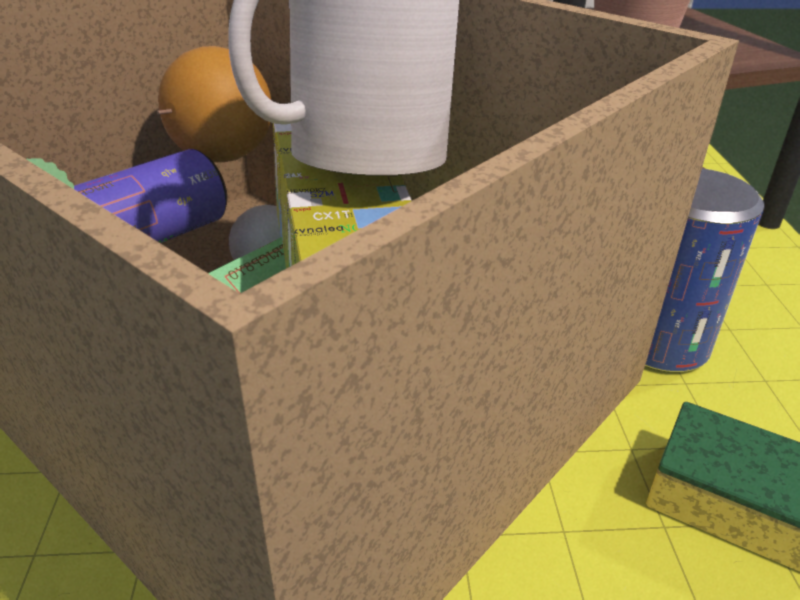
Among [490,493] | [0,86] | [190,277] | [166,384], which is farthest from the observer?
[0,86]

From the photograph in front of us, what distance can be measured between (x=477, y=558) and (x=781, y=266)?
388mm

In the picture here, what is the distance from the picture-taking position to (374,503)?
0.802ft

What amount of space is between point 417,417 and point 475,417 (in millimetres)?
46

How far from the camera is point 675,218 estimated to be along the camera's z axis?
379 mm

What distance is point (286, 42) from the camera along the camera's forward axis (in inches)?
21.29

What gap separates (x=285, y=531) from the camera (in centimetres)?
20.8

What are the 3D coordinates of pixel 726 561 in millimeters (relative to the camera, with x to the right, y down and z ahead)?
(166, 133, 362)

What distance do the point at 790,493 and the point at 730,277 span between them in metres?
0.14

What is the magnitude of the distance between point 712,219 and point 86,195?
37.2cm

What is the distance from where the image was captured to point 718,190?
42.6 cm

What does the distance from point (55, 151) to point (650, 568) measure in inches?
18.51

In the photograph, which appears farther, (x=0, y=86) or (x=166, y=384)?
(x=0, y=86)

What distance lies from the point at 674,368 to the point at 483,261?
0.944ft

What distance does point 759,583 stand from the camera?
352mm

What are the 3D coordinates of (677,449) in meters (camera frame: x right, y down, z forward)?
(0.146, 0.079, 0.375)

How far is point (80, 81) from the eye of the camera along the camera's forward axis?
0.50m

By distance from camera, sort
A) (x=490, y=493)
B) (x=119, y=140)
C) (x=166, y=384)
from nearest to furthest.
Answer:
(x=166, y=384)
(x=490, y=493)
(x=119, y=140)

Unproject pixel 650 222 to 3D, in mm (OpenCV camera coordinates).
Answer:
(123, -38, 350)

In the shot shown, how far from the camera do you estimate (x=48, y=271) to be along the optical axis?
227mm

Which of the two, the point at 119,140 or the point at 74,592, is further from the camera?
the point at 119,140

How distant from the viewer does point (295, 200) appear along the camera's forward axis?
0.38m
